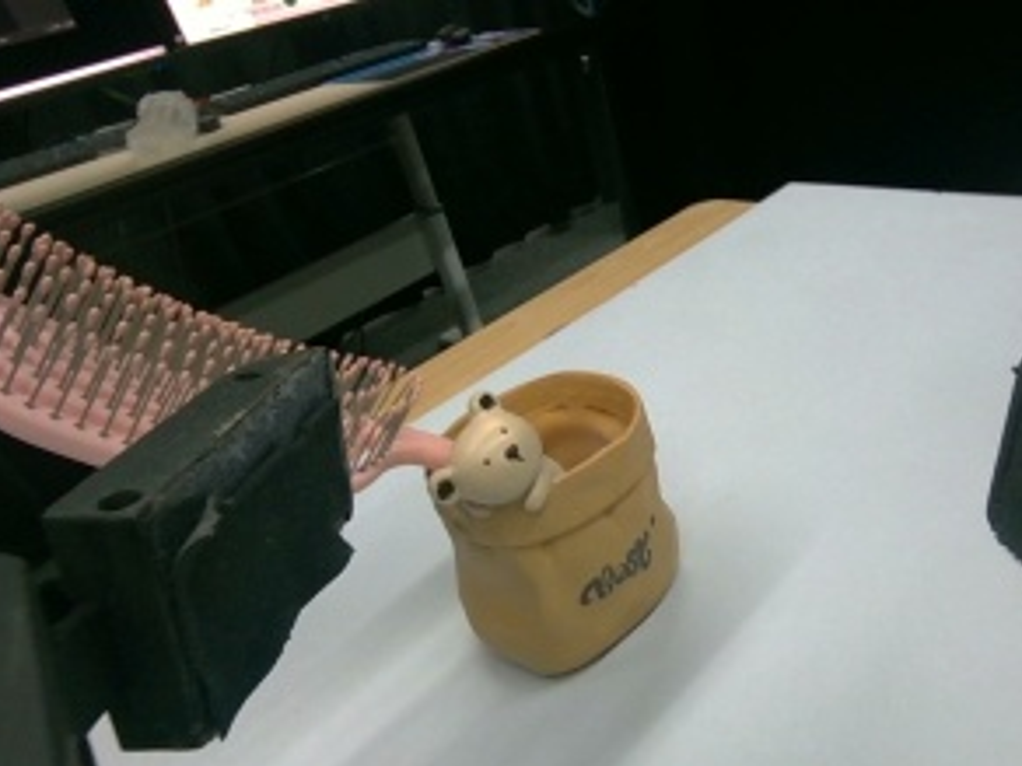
1. Which side of the tan cup is the pink hairbrush on in the image, left or right?
left
2. is the tan cup narrow enough for a gripper opening of 0.15 metres? Yes or no?
yes
3. As seen in the frame, should the tan cup be carried up or down to reach the pink hairbrush?
up
